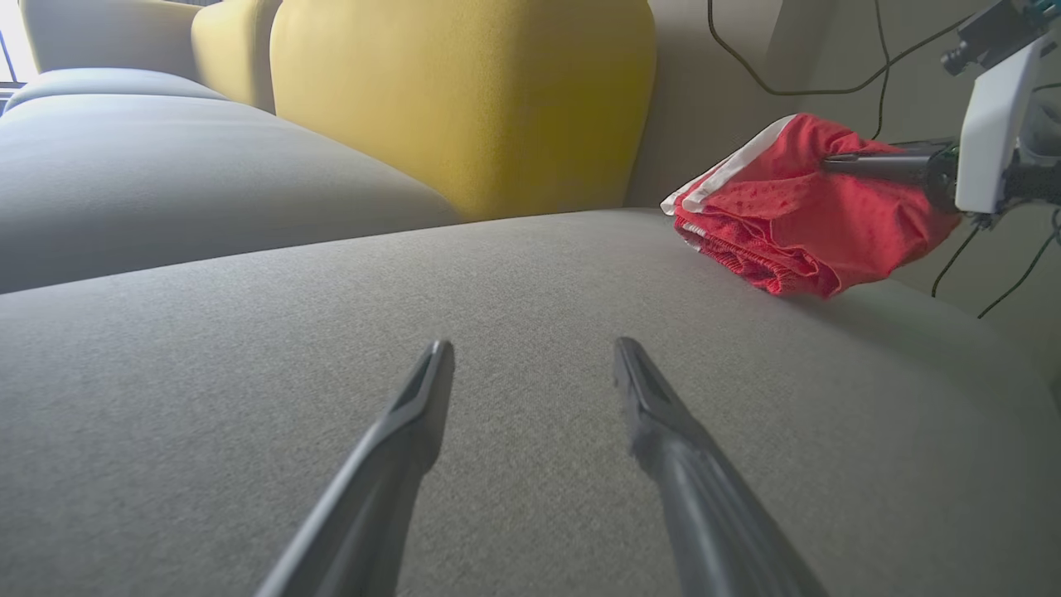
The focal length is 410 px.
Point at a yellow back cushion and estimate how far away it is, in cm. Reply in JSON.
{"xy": [487, 92], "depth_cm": 53.5}
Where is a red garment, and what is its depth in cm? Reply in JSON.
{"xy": [812, 230], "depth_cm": 30.9}
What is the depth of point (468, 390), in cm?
16.5
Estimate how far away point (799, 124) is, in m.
0.319
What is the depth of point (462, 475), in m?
0.131
